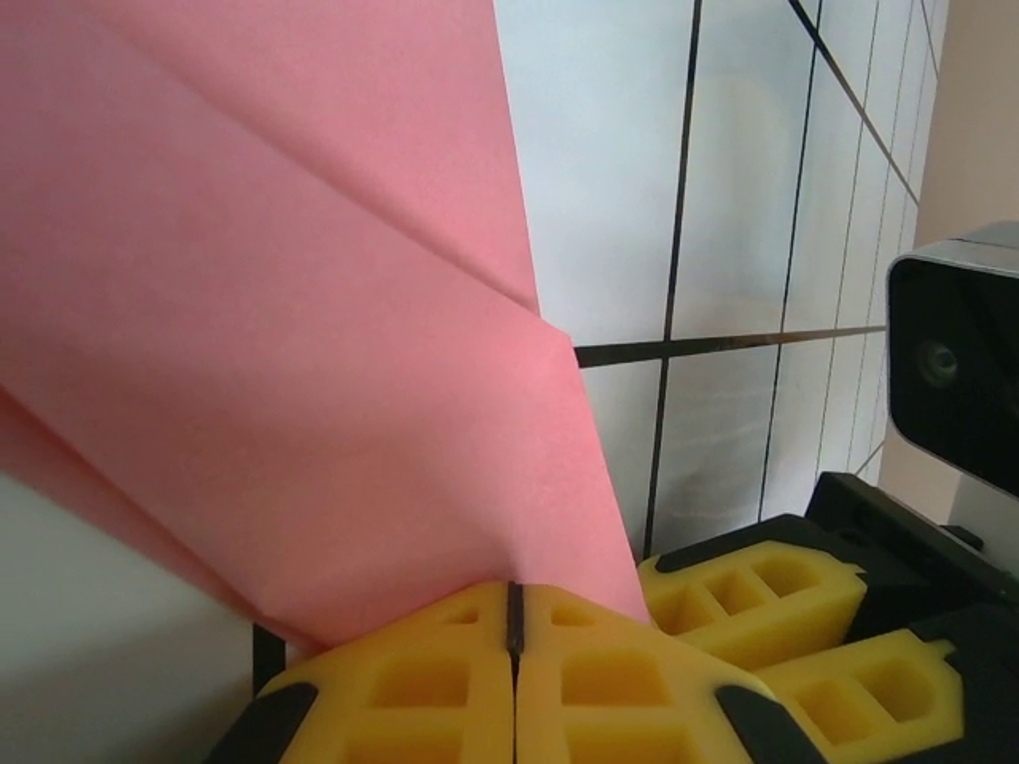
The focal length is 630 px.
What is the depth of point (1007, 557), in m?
0.129
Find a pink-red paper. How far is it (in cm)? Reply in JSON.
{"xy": [316, 406], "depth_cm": 6.6}
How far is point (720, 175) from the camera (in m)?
0.156
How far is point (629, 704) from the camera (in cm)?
7.3
